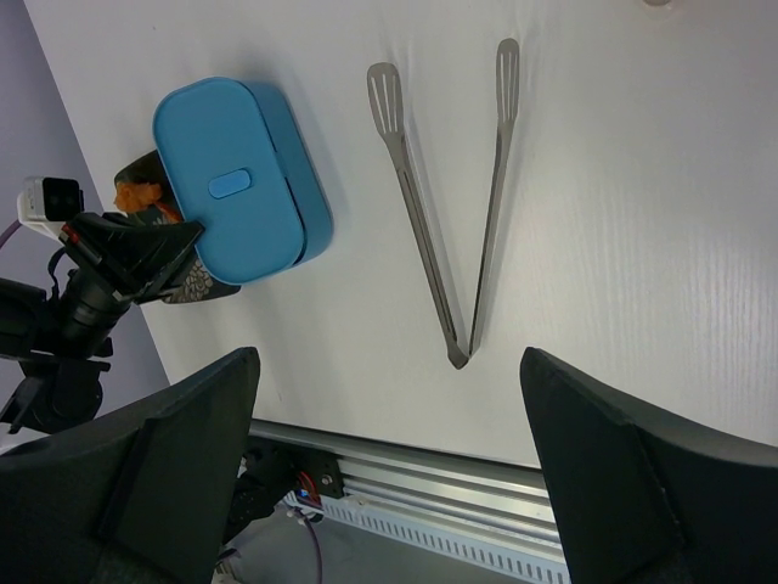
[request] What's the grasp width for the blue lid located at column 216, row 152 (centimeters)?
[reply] 10.3
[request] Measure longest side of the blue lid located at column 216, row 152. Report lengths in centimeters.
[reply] 18.7
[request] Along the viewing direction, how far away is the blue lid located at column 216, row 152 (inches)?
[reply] 17.8
